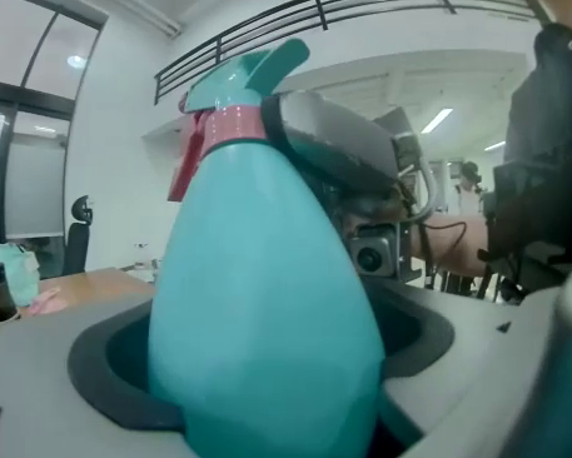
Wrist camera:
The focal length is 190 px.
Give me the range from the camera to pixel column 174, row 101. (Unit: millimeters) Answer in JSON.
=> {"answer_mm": 1987}
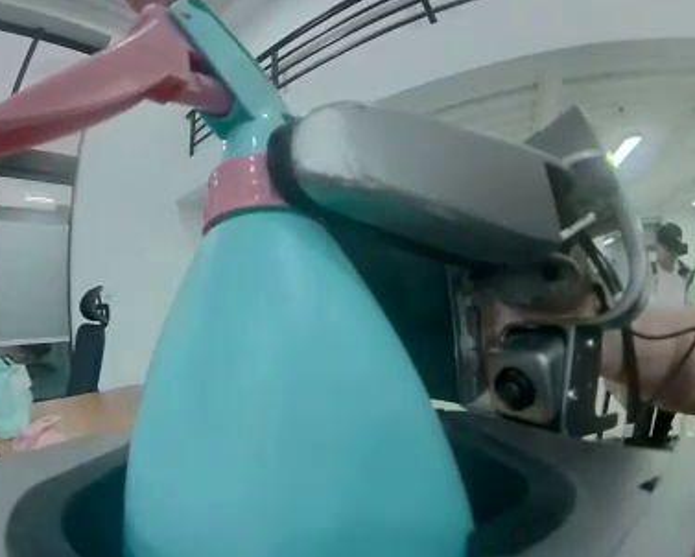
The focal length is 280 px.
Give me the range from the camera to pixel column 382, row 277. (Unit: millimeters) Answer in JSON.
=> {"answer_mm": 105}
